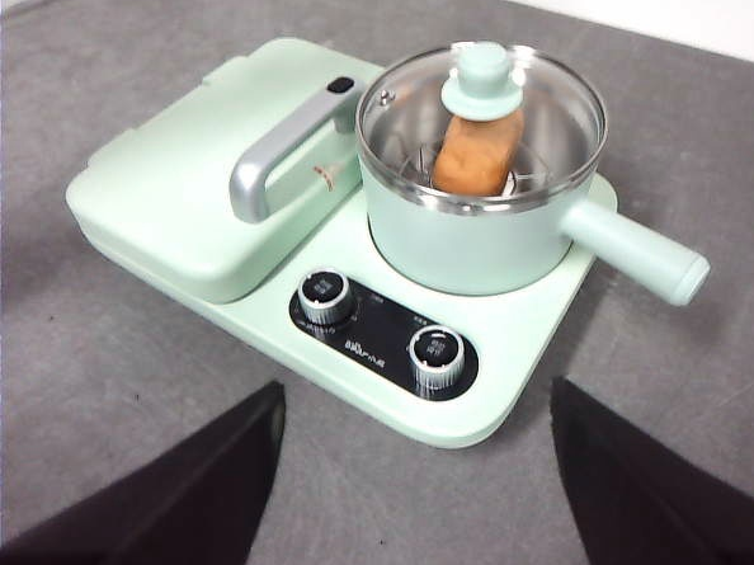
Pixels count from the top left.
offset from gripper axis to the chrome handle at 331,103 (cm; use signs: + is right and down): (-6, -3)
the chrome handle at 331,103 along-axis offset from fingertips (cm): 31
